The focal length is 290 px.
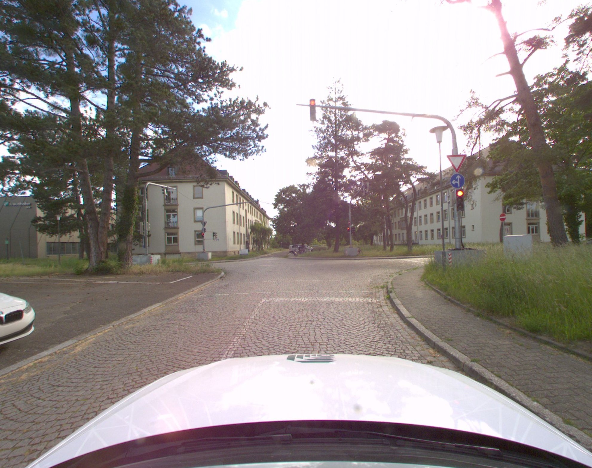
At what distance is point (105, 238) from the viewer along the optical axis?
679 inches

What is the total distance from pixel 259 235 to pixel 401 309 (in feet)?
201

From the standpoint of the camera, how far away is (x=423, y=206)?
66.0m

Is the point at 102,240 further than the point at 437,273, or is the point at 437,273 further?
the point at 102,240

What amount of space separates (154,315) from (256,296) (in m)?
2.89

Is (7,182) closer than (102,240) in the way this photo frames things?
Yes

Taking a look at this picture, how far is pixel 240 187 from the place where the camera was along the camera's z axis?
62.1 meters

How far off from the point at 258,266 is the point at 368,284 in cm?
1257

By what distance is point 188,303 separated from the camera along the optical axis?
858 cm

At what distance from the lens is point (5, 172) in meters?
10.9

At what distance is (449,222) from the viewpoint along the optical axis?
179 ft

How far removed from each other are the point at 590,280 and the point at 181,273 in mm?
16459

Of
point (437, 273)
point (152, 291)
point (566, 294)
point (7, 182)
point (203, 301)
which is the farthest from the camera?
point (7, 182)

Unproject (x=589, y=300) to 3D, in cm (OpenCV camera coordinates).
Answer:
(405, 91, 383)

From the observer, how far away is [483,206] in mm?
44537

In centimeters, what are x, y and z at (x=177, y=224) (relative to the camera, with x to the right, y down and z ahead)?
(-2036, -157, 5071)

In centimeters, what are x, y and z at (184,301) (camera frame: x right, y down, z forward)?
(-335, 201, 880)

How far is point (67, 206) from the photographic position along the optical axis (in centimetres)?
3548

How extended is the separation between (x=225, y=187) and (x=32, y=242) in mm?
30169

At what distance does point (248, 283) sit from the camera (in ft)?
39.7

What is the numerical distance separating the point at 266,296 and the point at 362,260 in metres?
18.8

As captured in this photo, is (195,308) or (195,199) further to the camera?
(195,199)

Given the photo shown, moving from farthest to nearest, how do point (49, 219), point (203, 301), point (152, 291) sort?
1. point (49, 219)
2. point (152, 291)
3. point (203, 301)
